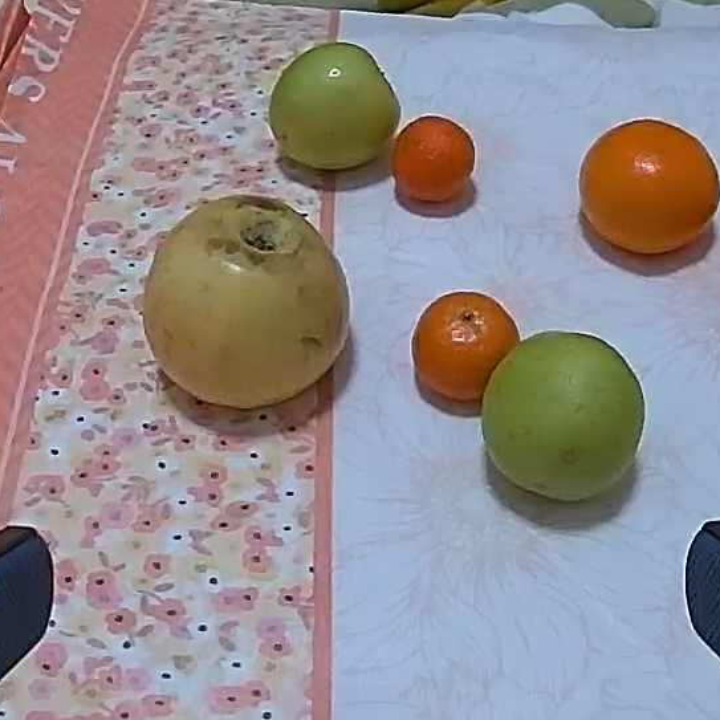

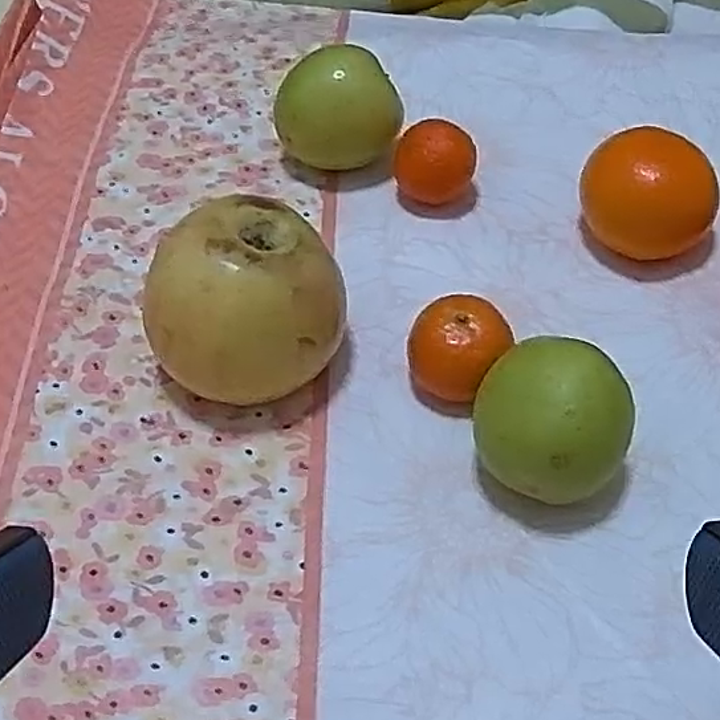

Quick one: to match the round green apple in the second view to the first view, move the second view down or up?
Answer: Up.
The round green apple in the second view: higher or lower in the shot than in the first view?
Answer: Lower.
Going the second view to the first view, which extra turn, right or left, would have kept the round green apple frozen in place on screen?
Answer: Left.
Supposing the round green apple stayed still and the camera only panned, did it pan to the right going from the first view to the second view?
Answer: No.
